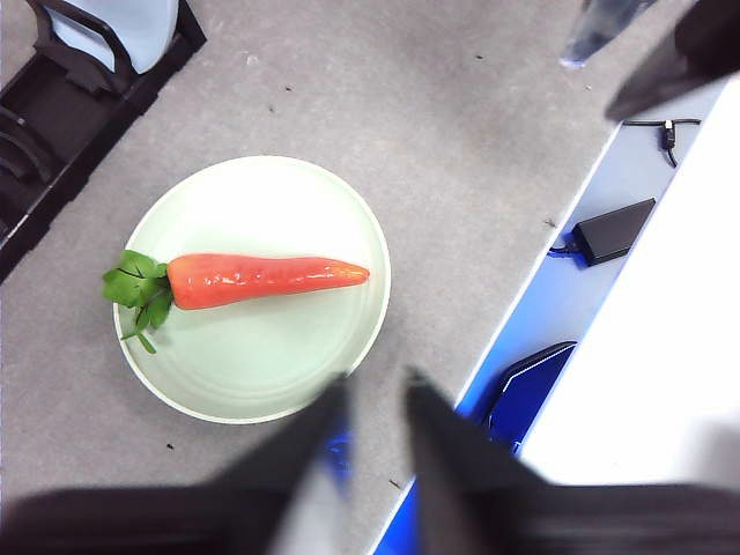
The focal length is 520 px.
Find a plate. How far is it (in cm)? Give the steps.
Position in the image: (253, 346)
Opposite edges: (248, 423), (265, 156)
Size in pixels = √((265 - 248)² + (423 - 156)²) = 268 px
Actual size ≈ 19.5 cm
Depth = focal length · actual size / size in pixels = 520 · 19.5 / 268 = 37.8 cm
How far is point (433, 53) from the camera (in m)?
0.456
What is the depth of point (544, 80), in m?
0.440
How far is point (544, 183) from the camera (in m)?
0.410
